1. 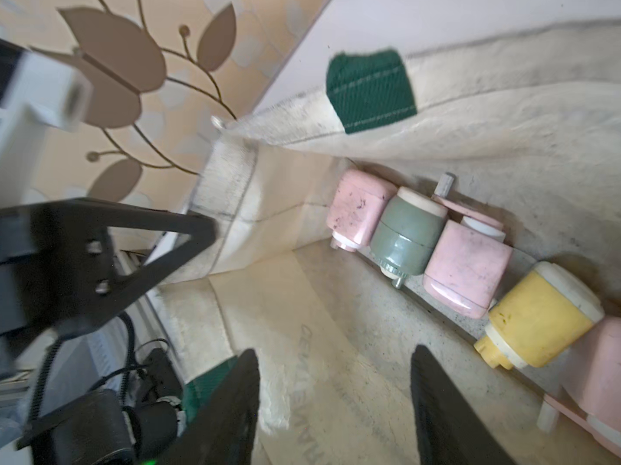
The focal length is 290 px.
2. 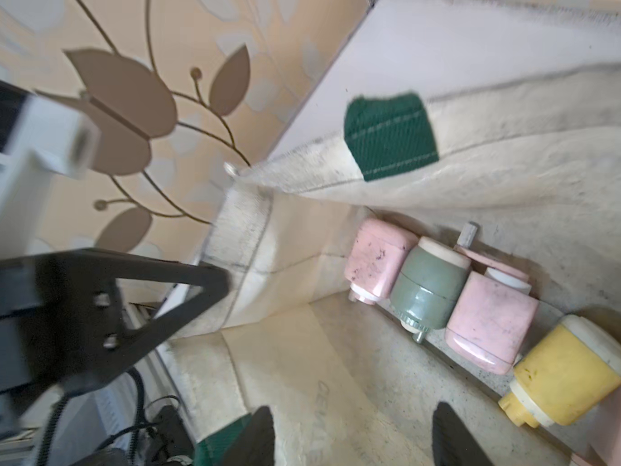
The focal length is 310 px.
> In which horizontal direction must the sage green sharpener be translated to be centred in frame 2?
Left.
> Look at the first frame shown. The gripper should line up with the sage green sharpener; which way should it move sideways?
Right.
